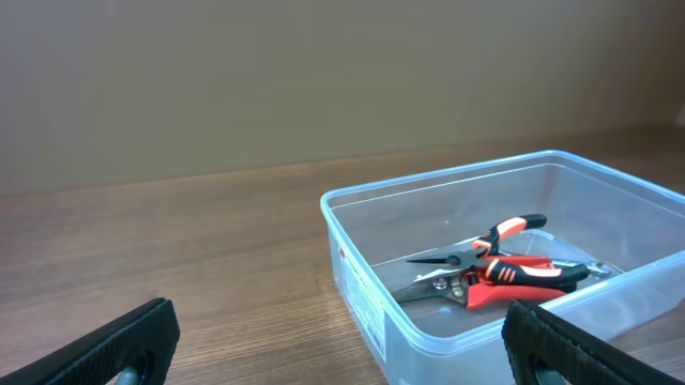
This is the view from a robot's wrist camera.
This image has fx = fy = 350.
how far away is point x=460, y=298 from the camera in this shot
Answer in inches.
In this image, the depth of point x=460, y=298 is roughly 12.8 inches.
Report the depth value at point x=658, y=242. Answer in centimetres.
The depth of point x=658, y=242 is 33.1 centimetres.
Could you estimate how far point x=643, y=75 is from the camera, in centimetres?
The camera is separated from point x=643, y=75 by 76.2 centimetres.
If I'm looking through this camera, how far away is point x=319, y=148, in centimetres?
Point x=319, y=148 lies at roughly 63.8 centimetres from the camera.
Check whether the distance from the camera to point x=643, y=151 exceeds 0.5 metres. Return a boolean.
true
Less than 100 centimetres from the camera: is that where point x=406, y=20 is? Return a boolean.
true
